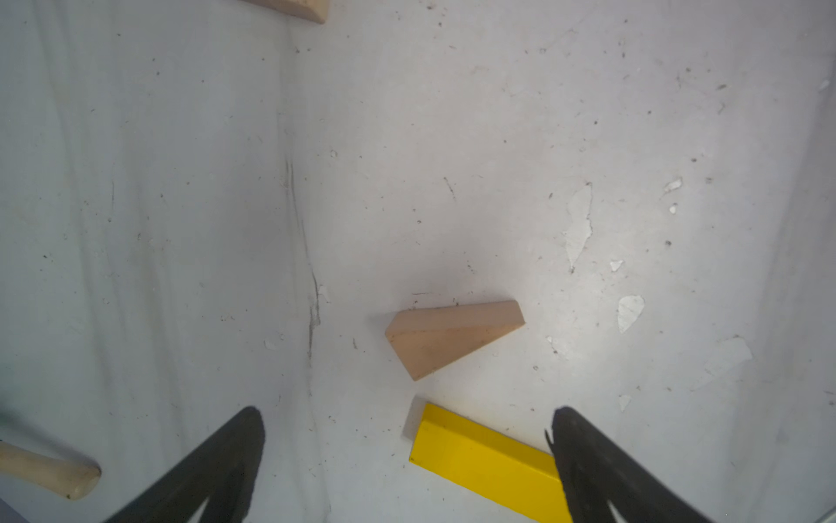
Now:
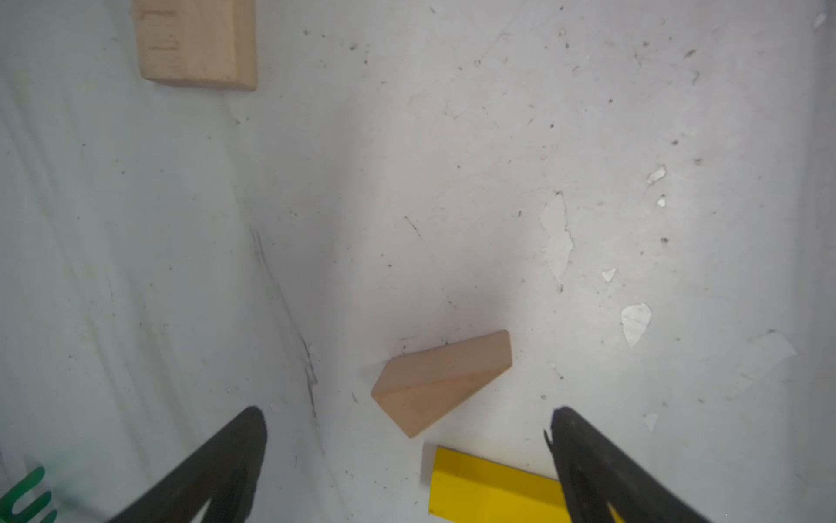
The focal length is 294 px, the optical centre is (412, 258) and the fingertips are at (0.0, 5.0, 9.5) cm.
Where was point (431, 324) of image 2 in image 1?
[446, 284]
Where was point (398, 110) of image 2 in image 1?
[460, 77]
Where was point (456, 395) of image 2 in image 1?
[466, 345]
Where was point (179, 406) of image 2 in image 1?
[162, 328]
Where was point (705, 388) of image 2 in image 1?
[674, 378]
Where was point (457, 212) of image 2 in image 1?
[494, 183]
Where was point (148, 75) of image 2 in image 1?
out of view
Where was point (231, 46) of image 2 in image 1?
out of view
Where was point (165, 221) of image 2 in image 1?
[193, 133]
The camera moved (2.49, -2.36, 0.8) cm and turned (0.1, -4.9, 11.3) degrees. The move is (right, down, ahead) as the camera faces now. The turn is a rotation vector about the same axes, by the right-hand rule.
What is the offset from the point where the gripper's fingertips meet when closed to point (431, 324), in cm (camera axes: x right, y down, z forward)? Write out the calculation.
In image 1: (446, 284)
Lens distortion: small
Corrected for the turn = (446, 284) rotated by (-0.1, 4.9, -11.3) degrees = (476, 275)
Shift in y = 275 - 324 = -49 px
Pixels from centre = 275 - 258 = 17 px
Depth = (focal length × move down - pixels from centre × move ahead) / shift = (294 × (-2.36) - 17 × 0.8) / (-49) = (-693.84 - 13.6) / (-49) = -707.44 / (-49) = 14.4 cm
Right of the camera = (x - centre x) × depth / focal length = (431 - 412) × 14.4 / 294 = 0.9 cm
Down from the camera = (y - centre y) × depth / focal length = (324 - 258) × 14.4 / 294 = 3.2 cm
From the fingertips = (right, down, depth) - fingertips = (0.9, 3.2, 14.4) - (0.0, 5.0, 9.5) = (0.9, -1.8, 4.9) cm
Would closing now pinch that exact spot? no
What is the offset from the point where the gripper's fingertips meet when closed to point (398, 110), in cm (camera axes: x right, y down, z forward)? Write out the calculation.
In image 1: (460, 77)
Lens distortion: small
Corrected for the turn = (460, 77) rotated by (-0.1, 4.9, -11.3) degrees = (449, 67)
Shift in x = 449 - 398 = 51 px
Pixels from centre = 449 - 412 = 37 px
Depth = (focal length × move right - pixels from centre × move ahead) / shift = (294 × 2.49 - 37 × 0.8) / 51 = (732.06 - 29.6) / 51 = 702.46 / 51 = 13.8 cm
Right of the camera ≈ -0.6 cm
Down from the camera ≈ -6.5 cm
From the fingertips = (right, down, depth) - fingertips = (-0.6, -6.5, 13.8) - (0.0, 5.0, 9.5) = (-0.6, -11.5, 4.3) cm
Would closing now pinch that exact spot? no
